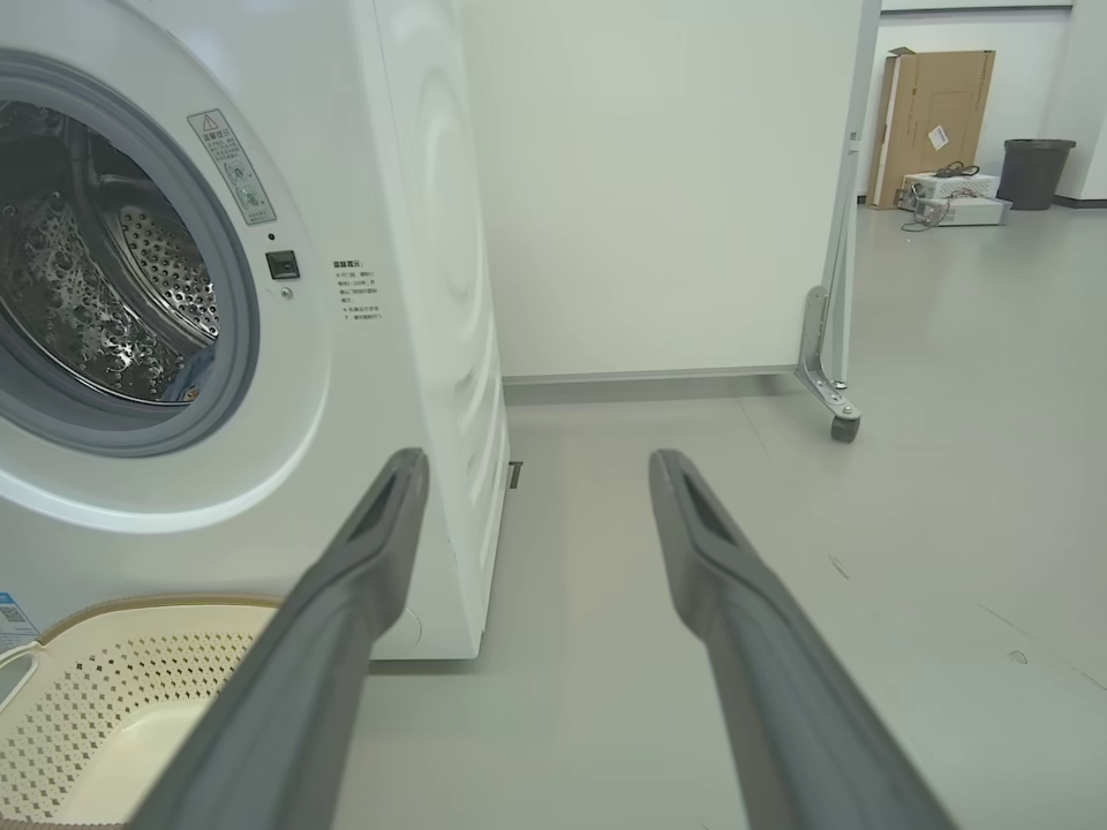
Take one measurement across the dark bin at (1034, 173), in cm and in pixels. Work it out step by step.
Actual size ≈ 24.7 cm
Opposite edges: (1002, 169), (1059, 177)
Apparent size = √((1059 − 1002)² + (177 − 169)²) = 58 px
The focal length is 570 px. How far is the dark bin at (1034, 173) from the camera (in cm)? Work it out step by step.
Depth = focal length × actual size ÷ apparent size = 570 × 24.7 ÷ 58 = 242.7 cm
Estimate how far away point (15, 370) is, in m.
0.509
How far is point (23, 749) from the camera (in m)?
0.485
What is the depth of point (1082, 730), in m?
0.491
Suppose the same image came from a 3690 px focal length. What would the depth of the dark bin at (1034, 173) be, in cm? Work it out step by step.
Depth = focal length × actual size ÷ apparent size = 3690 × 24.7 ÷ 58 = 1571.4 cm
